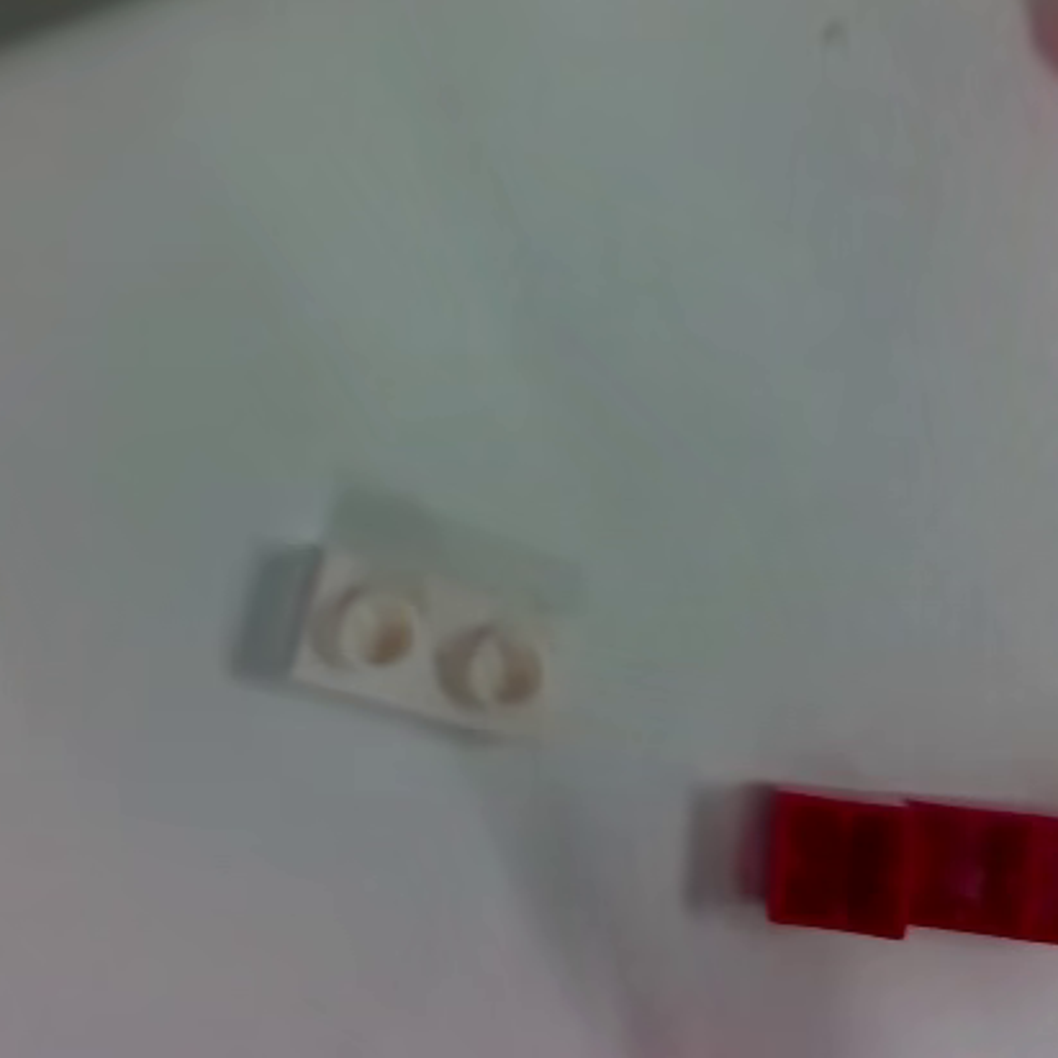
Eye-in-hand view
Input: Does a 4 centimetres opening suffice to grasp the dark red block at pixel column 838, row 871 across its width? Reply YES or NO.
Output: YES
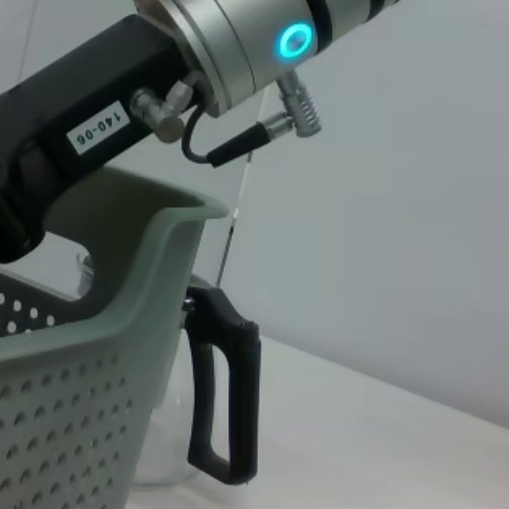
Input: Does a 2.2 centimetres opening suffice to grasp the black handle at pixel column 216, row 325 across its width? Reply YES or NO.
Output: NO
